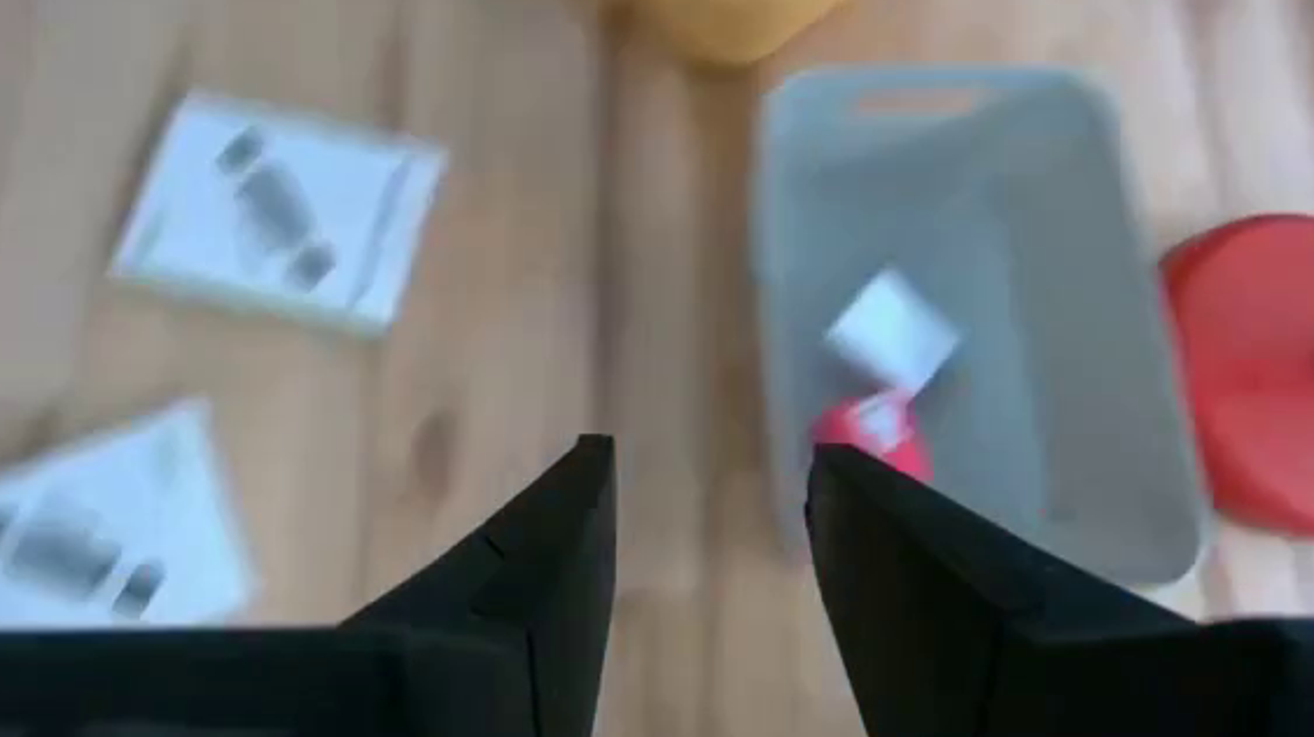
Side to side, the width of the white cube located at column 892, row 334 is about 45 millimetres.
The real-world distance between the white box located at column 285, row 201 and the white cube located at column 892, row 334 is approximately 264 millimetres.
The white box located at column 285, row 201 lies at roughly 323 millimetres from the camera.
